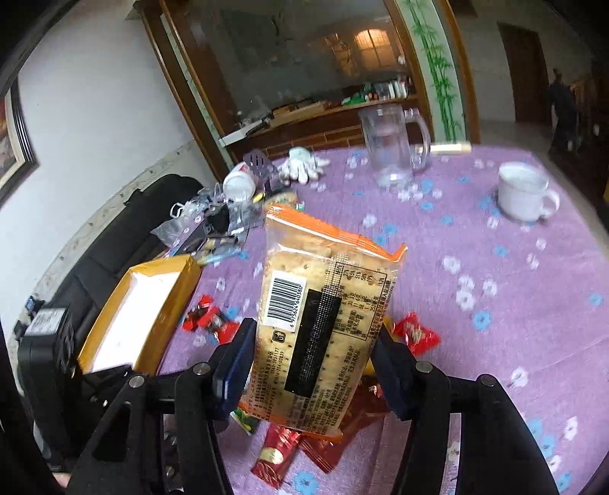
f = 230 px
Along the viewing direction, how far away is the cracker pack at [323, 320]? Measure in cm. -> 10.2 centimetres
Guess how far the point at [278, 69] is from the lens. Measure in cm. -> 107.3 centimetres
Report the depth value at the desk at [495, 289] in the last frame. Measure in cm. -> 19.3 centimetres
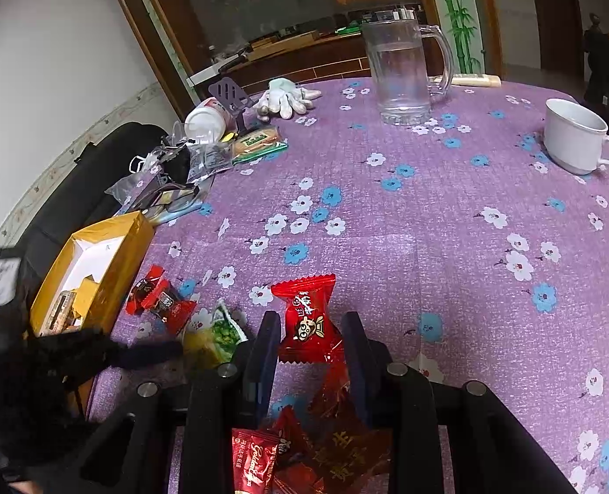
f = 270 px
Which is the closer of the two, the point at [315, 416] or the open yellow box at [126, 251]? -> the point at [315, 416]
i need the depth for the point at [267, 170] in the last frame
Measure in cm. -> 33.4 centimetres
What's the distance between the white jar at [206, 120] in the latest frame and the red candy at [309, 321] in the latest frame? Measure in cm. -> 47.4 centimetres
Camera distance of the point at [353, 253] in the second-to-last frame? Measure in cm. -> 9.9 centimetres
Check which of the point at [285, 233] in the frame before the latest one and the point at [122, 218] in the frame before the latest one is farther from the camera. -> the point at [122, 218] in the frame before the latest one
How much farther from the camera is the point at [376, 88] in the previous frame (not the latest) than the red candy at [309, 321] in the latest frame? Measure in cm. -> 77.1 centimetres
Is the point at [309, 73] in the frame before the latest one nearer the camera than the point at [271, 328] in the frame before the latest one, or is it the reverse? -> the point at [271, 328] in the frame before the latest one
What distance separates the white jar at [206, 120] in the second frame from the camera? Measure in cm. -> 45.1 centimetres
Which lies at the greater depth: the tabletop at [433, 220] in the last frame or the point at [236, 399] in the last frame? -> the tabletop at [433, 220] in the last frame
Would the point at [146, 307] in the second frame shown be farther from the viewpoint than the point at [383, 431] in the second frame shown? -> yep
